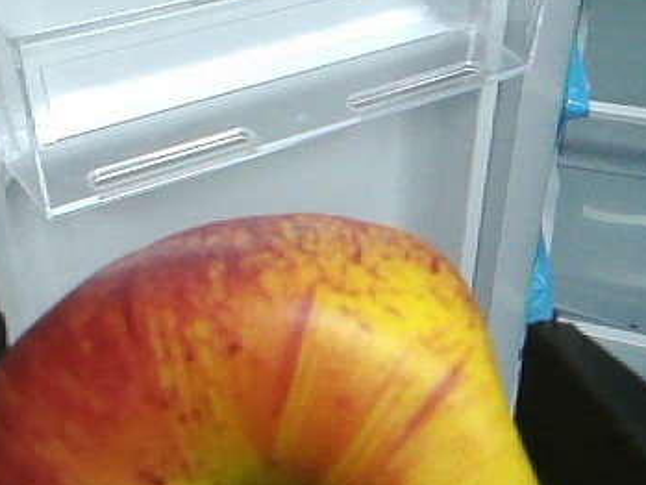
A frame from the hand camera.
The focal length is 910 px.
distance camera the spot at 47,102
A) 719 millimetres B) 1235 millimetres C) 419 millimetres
C) 419 millimetres
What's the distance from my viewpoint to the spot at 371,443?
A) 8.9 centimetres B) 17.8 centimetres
A) 8.9 centimetres
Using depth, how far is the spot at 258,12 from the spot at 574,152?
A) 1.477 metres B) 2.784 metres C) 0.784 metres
C) 0.784 metres
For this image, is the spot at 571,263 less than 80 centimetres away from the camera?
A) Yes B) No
B) No
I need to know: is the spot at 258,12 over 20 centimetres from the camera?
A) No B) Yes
B) Yes
